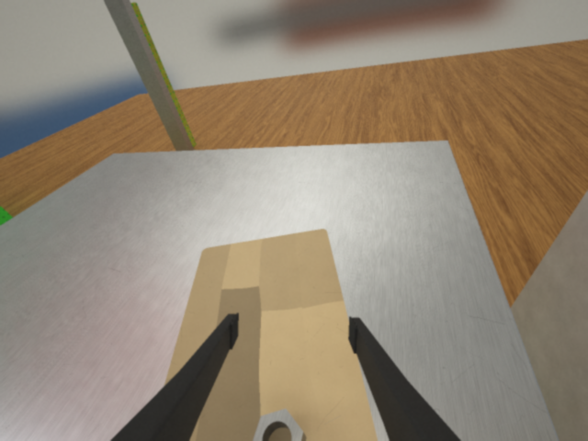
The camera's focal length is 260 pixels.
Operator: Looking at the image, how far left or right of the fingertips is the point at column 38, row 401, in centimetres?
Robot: Roughly 28.2 centimetres to the left for the point at column 38, row 401.
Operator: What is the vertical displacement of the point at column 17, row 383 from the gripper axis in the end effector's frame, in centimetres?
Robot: 13.2 centimetres down.
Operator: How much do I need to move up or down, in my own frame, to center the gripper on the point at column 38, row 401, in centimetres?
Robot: Around 13.9 centimetres down, I think.
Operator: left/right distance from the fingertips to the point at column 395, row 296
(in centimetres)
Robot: It comes to 12.0 centimetres to the right.
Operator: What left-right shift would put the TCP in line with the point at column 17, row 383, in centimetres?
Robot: It comes to 32.5 centimetres to the left.
